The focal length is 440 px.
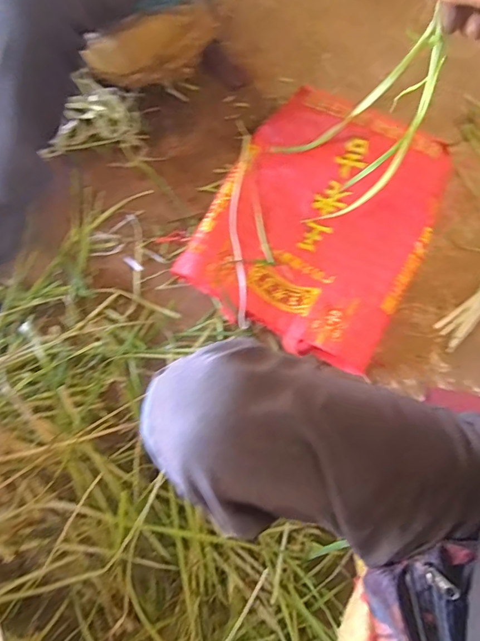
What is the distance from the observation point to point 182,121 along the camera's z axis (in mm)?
889

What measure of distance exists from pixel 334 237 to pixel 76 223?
0.480 m

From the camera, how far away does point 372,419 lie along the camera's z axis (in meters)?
0.309

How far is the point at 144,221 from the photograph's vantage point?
2.699ft

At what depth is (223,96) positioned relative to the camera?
0.898 m

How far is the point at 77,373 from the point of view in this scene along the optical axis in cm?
73.7

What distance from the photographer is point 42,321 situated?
759 millimetres

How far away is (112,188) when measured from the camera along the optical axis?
0.837m

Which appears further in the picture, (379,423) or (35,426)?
(35,426)

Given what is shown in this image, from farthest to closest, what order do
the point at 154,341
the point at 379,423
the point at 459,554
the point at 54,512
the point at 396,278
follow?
the point at 154,341, the point at 396,278, the point at 54,512, the point at 459,554, the point at 379,423

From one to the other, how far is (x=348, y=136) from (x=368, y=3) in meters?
0.467

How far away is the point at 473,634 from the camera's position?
329 mm

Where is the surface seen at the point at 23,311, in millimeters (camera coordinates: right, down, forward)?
(-387, -15, 784)

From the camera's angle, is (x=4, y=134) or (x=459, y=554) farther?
(x=4, y=134)

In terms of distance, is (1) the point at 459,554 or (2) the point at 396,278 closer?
(1) the point at 459,554

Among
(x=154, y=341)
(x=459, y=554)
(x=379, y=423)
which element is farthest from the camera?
(x=154, y=341)

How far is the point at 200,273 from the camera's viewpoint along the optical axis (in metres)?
0.731

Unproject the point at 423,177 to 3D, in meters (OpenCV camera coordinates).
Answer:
(0.290, -0.226, 0.694)

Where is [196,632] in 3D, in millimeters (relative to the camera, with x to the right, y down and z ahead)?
(-58, 416, 586)

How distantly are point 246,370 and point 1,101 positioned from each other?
1.793 feet

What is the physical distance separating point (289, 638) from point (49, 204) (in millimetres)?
818

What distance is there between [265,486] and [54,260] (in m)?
0.687

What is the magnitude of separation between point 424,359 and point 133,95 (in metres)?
0.762
